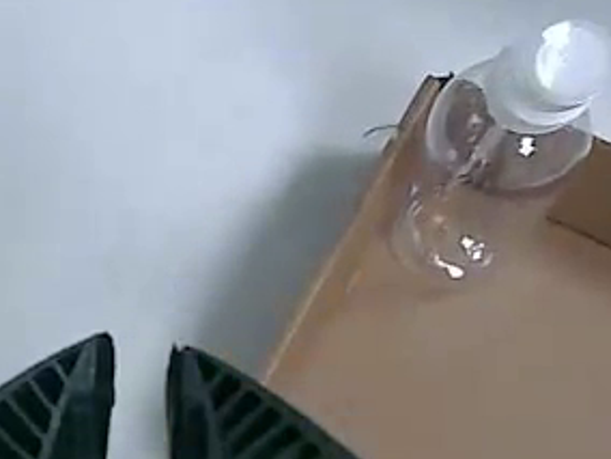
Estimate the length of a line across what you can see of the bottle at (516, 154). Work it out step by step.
Actual size ≈ 3.9 cm
Endpoints: (437, 101), (560, 184)
Size in the image = √((560 - 437)² + (184 - 101)²) = 148 px
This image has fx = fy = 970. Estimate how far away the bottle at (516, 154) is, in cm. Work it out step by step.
Distance from the camera = focal length × actual size / size in the image = 970 × 3.9 / 148 = 25.6 cm
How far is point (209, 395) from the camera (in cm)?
12.4
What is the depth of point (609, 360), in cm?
30.7
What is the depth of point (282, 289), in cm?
32.3
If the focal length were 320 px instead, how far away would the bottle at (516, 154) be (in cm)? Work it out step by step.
Distance from the camera = focal length × actual size / size in the image = 320 × 3.9 / 148 = 8.4 cm
